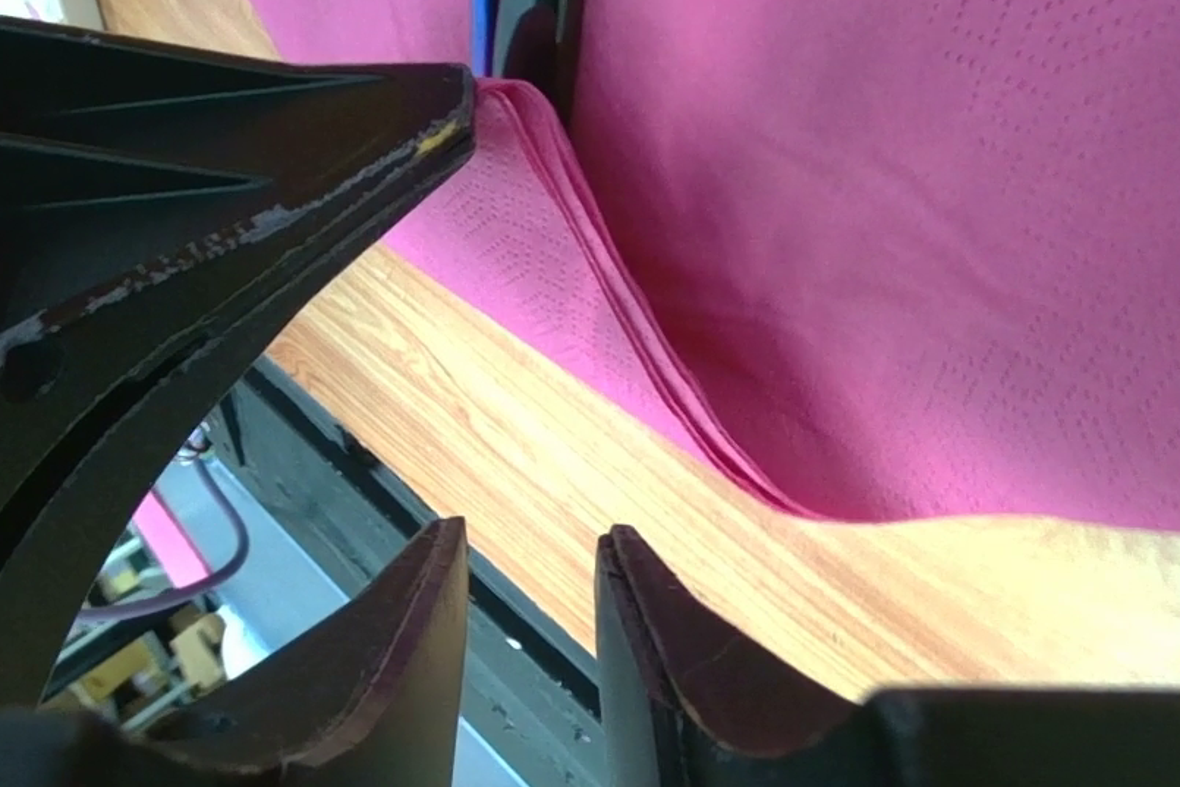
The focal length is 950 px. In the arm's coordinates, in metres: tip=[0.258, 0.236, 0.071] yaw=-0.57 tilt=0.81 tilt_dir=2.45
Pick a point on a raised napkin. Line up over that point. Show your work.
Raised napkin: at (969, 211)
Spot straight below the gripper: (755, 361)
Error right in the picture ≈ 0.028 m
Error up in the picture ≈ 0.047 m
Picture right, in the arm's axes = (cos(yaw), sin(yaw)) = (cos(-0.57), sin(-0.57)) = (0.842, -0.540)
Picture up, in the arm's axes = (-sin(yaw), cos(yaw)) = (0.540, 0.842)
Move = error right × picture right + error up × picture up = 0.028 × (0.842, -0.540) + 0.047 × (0.540, 0.842) = (0.049, 0.024) m
Target = tip + move = (0.258, 0.236) + (0.049, 0.024) = (0.307, 0.260) m
Length of the move = √(0.049² + 0.024²) = 0.055 m
Lined up to begin with (within 0.02 m)? 0.055 ≥ 0.02, so no
